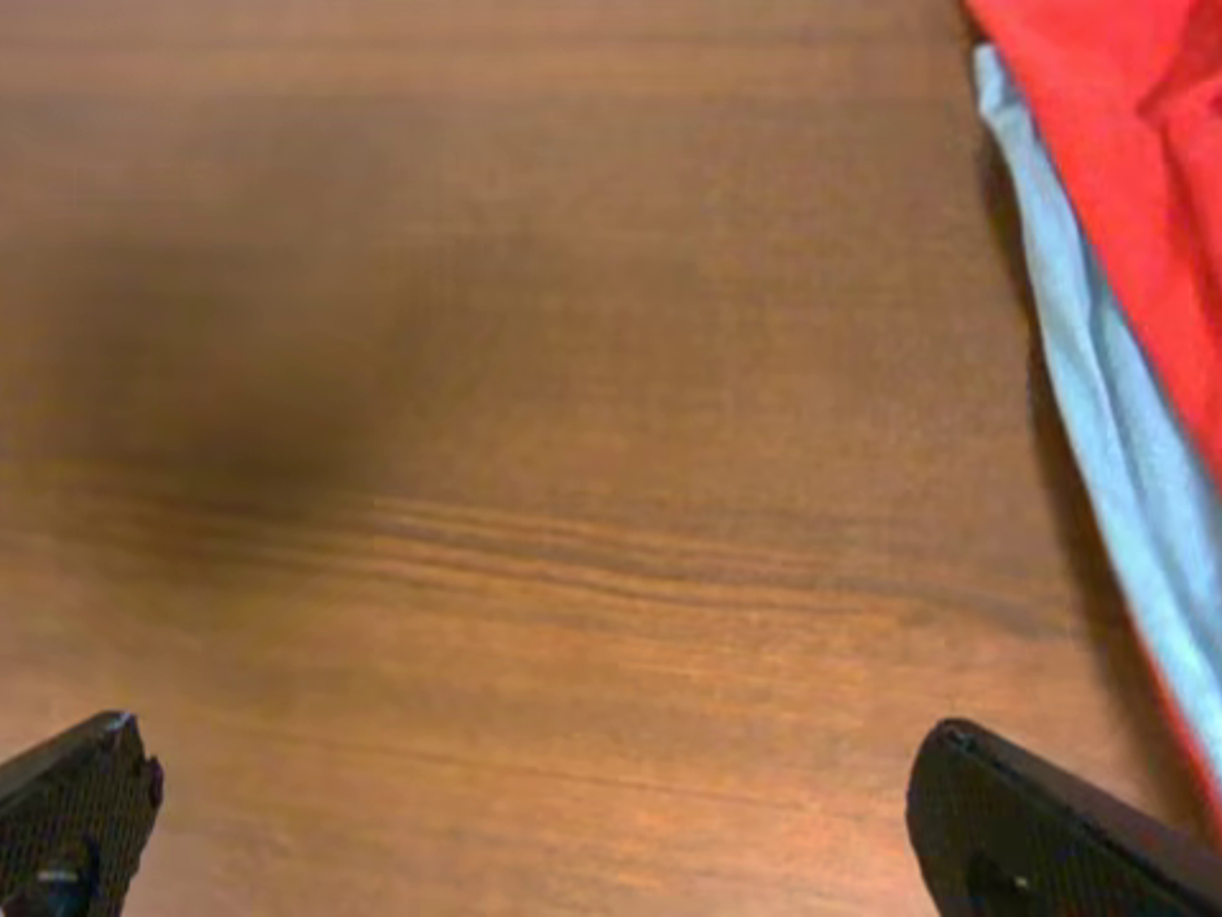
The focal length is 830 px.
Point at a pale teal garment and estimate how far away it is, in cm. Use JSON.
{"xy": [1190, 582], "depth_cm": 30.7}
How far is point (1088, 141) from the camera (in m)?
0.380
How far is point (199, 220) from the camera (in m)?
0.436
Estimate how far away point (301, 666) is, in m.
0.336
